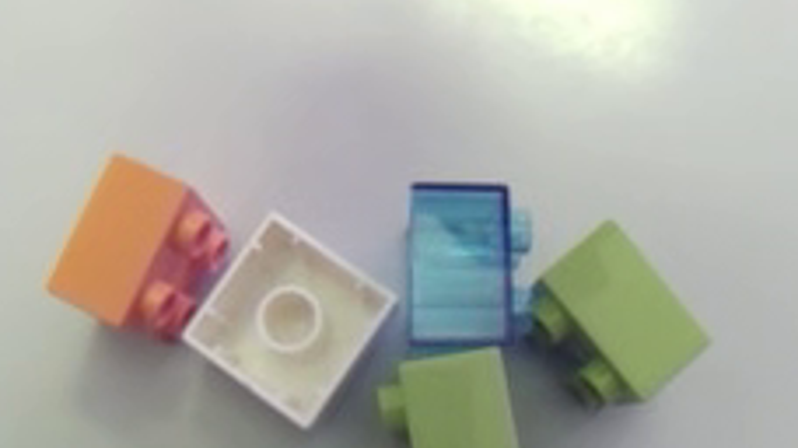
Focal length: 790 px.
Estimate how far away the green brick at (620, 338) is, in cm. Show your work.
Actual size ≈ 3.1 cm
Edges: (560, 262), (660, 388)
Size in the image = √((660 − 560)² + (388 − 262)²) = 161 px
Depth = focal length × actual size / size in the image = 790 × 3.1 / 161 = 15.2 cm
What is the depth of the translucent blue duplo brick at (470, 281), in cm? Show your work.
Actual size ≈ 3.0 cm
Edges: (470, 187), (470, 344)
Size in the image = 344 − 187 = 157 px
Depth = focal length × actual size / size in the image = 790 × 3.0 / 157 = 15.1 cm
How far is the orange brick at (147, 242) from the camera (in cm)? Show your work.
Actual size ≈ 3.1 cm
Edges: (107, 324), (177, 183)
Size in the image = √((177 − 107)² + (324 − 183)²) = 157 px
Depth = focal length × actual size / size in the image = 790 × 3.1 / 157 = 15.6 cm
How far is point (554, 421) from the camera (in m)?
0.175
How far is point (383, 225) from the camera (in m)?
0.181
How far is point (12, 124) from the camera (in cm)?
18.3
